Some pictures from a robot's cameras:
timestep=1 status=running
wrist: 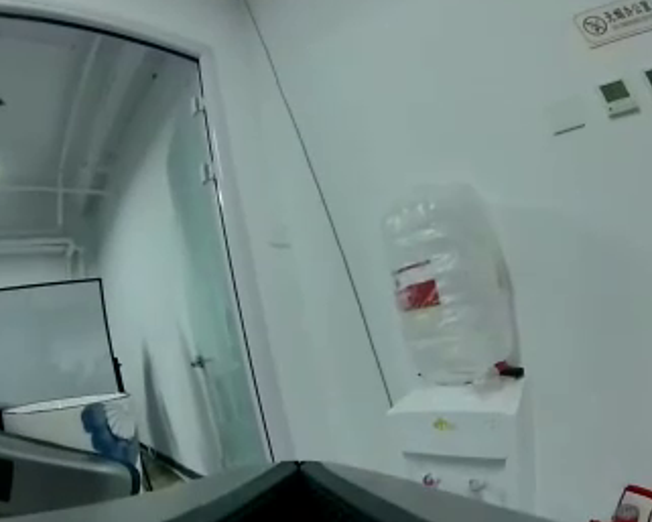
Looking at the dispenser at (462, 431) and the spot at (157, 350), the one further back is the spot at (157, 350).
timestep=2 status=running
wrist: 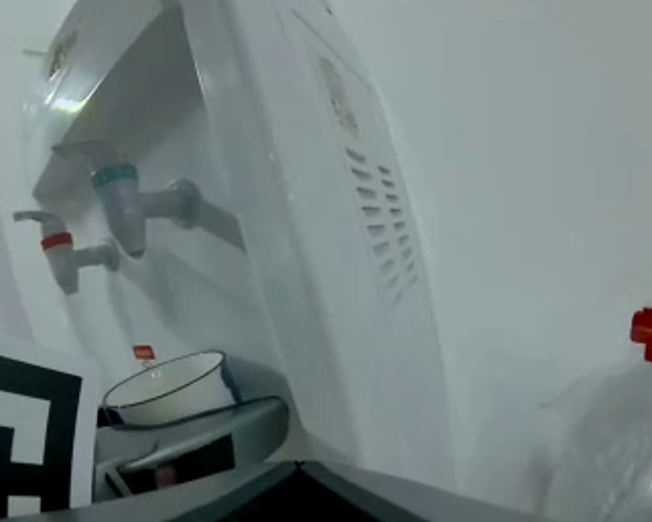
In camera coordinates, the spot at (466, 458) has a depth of 0.359 m.
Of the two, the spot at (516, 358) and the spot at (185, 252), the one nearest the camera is the spot at (185, 252).
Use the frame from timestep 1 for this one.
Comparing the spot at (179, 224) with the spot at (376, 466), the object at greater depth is the spot at (179, 224).
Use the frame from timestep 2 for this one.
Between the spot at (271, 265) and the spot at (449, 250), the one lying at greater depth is the spot at (449, 250).
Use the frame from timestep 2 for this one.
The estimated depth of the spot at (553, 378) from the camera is 0.308 m.
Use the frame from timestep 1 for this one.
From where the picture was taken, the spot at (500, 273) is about 0.686 m away.
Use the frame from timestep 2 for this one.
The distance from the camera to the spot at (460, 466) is 0.363 m.
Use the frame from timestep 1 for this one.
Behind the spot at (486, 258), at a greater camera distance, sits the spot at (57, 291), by 0.945 m.
